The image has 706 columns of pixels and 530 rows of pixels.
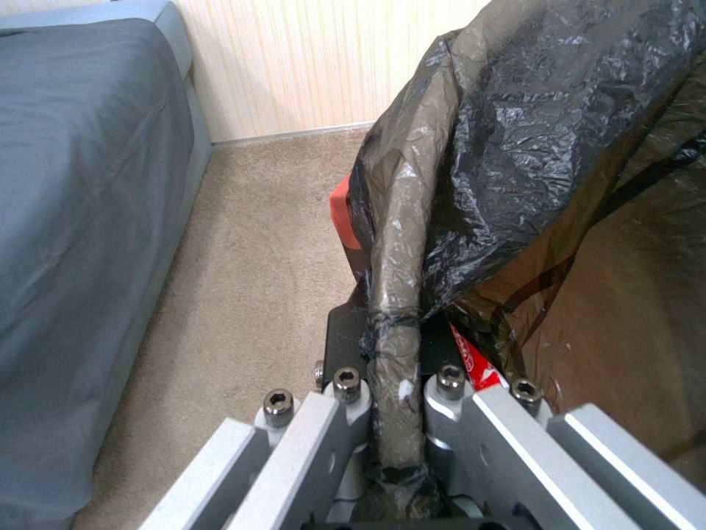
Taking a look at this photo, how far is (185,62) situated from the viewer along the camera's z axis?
0.789 metres

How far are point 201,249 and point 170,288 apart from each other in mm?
90

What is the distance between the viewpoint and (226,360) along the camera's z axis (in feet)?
2.049

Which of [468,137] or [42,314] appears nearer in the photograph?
[468,137]

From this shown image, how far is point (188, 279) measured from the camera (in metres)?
0.733

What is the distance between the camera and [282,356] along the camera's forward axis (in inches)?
24.26

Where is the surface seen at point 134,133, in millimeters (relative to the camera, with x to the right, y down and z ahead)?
(-353, -162, 579)

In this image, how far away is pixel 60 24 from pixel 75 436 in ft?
2.081

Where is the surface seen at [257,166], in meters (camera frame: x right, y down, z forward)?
(-0.242, -0.192, 0.915)

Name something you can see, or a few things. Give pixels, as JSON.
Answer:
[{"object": "bag", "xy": [404, 213]}]

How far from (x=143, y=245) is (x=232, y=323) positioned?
0.178 m

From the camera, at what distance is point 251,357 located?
2.042 feet

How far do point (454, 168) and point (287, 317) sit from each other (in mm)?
567

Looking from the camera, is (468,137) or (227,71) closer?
(468,137)

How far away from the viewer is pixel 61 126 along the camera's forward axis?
0.489 meters

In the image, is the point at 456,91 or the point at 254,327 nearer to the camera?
the point at 456,91

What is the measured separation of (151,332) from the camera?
2.212 ft

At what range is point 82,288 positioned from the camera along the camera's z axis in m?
0.457
